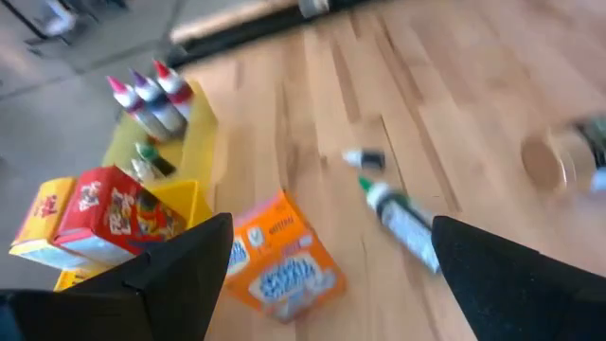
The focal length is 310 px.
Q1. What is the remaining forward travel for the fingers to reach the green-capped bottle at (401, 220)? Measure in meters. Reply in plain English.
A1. Projected onto the approach axis, the distance from the fingertips to the green-capped bottle at (401, 220) comes to 0.148 meters.

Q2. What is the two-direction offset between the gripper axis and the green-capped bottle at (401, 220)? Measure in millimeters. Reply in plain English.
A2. The in-plane displacement from the gripper axis to the green-capped bottle at (401, 220) amounts to 75 millimeters right and 78 millimeters down.

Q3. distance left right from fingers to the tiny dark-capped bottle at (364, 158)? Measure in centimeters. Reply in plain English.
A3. The arm's lateral step to align the jaws with the tiny dark-capped bottle at (364, 158) is 5.5 centimeters right.

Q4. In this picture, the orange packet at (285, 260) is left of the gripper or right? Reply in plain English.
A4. In the photo, the orange packet at (285, 260) is found to the left of the gripper.

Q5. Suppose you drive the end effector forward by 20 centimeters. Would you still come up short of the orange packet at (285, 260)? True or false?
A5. False

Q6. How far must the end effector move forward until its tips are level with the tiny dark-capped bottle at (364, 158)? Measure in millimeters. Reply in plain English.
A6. Depth-wise, along the approach, the tiny dark-capped bottle at (364, 158) lies in front of the fingers by 234 millimeters.

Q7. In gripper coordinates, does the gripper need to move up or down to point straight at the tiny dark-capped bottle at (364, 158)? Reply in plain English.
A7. In the tool frame, pointing straight at the tiny dark-capped bottle at (364, 158) requires the gripper to move down.

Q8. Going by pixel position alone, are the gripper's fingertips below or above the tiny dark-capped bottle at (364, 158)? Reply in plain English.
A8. The gripper's fingertips appear below the tiny dark-capped bottle at (364, 158) in the picture.

